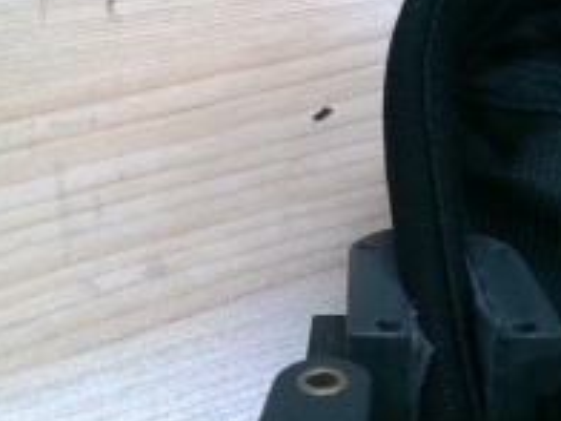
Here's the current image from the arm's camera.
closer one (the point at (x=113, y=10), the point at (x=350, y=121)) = the point at (x=350, y=121)
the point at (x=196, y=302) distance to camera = 15.8 cm
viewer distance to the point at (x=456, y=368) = 8.0 cm
